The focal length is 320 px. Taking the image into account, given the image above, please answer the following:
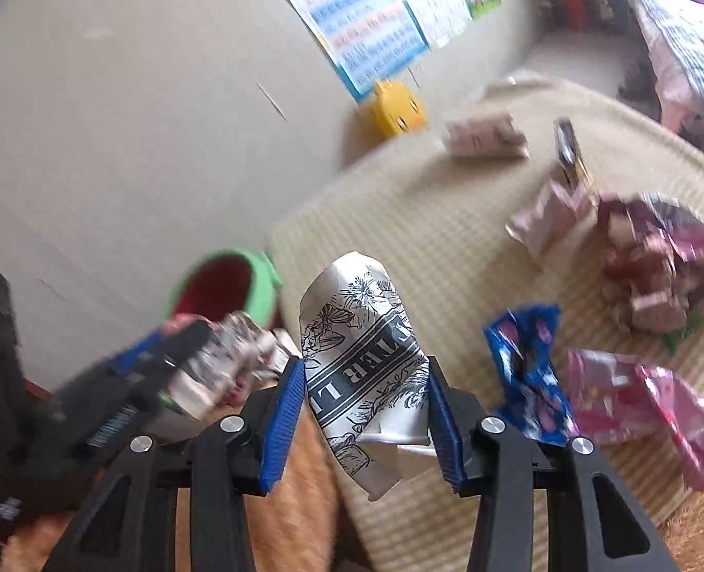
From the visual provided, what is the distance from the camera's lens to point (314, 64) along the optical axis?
0.602m

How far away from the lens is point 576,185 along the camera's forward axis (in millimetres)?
211

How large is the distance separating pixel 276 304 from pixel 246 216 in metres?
0.364

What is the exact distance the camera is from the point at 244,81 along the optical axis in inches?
20.55

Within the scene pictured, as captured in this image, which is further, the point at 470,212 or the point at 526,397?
the point at 470,212

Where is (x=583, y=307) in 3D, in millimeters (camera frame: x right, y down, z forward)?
(179, 16, 196)

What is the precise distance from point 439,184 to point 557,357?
0.235 m

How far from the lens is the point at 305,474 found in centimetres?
21.8

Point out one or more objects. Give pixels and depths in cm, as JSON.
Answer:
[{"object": "white printed packet", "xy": [361, 353], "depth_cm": 11.8}, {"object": "checked mat", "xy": [412, 230], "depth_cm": 32.5}]

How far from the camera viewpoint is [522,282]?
234 mm

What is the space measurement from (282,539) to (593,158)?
1.518 ft

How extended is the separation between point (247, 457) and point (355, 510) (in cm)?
18.8

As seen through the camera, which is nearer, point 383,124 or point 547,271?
point 547,271

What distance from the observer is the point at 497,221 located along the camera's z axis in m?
0.278

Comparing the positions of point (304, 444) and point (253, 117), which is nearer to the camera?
point (304, 444)

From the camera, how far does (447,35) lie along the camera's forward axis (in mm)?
818

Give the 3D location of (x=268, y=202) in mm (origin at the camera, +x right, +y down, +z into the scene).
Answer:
(-189, -188, 677)

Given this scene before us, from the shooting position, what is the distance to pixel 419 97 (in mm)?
853
